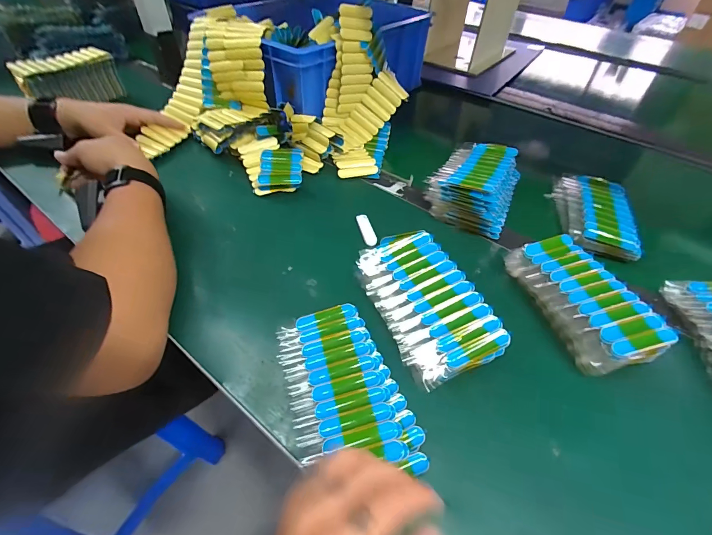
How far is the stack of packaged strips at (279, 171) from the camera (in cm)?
52.6
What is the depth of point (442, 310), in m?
0.36
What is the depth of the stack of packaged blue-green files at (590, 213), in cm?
48.5
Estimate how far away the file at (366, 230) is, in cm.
46.1
